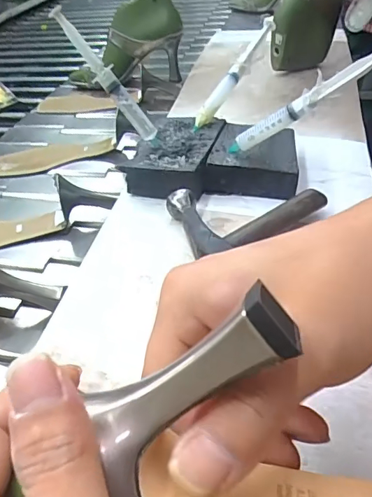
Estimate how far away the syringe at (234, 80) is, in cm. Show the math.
Edges: (273, 20), (194, 130)
Physical span ≈ 15.5 cm
Apparent span = √((273 - 194)² + (130 - 20)²) = 135 px
Focal length ≈ 470 px
Distance = focal length × physical span / apparent span = 470 × 15.5 / 135 = 54.0 cm
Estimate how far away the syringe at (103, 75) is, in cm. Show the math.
Edges: (53, 8), (156, 143)
Physical span ≈ 17.2 cm
Apparent span = √((156 - 53)² + (143 - 8)²) = 170 px
Distance = focal length × physical span / apparent span = 470 × 17.2 / 170 = 47.6 cm
